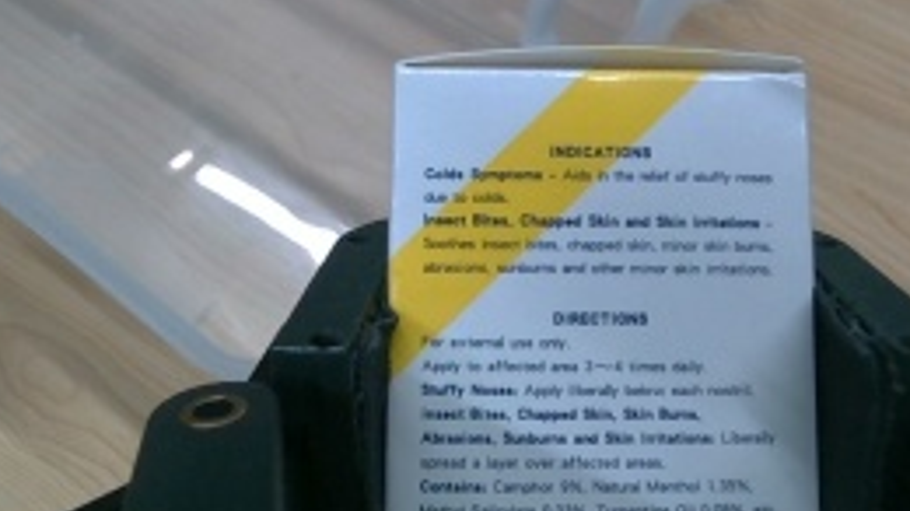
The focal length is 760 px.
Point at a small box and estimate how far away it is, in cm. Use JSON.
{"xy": [603, 411], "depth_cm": 8.0}
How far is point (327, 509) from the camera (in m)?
0.074
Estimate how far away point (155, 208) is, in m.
0.291
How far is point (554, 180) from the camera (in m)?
0.085
